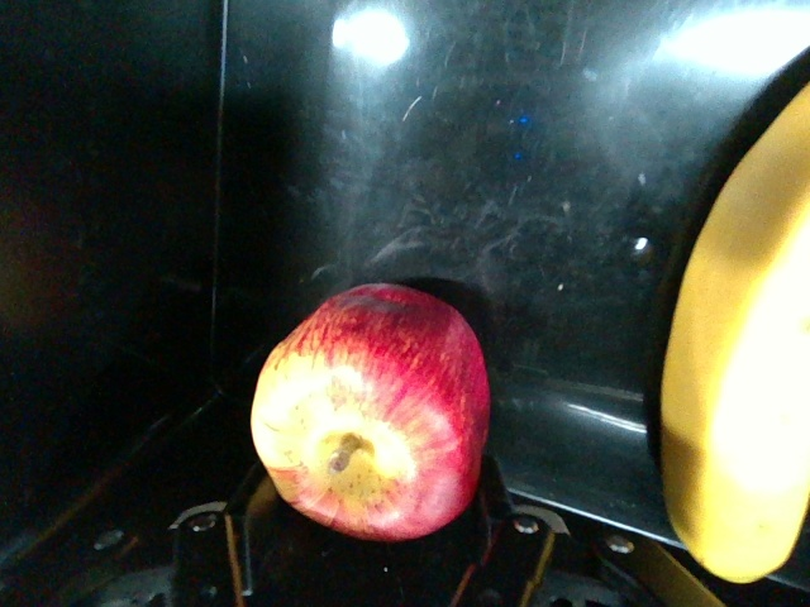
I need the width of the apple. Give it in meters. Something like 0.065 m.
How far is the banana from where the picture was taken (meters)? 0.125 m from the camera.
Estimate the distance from the camera to the apple. Give it in meters. 0.122 m.
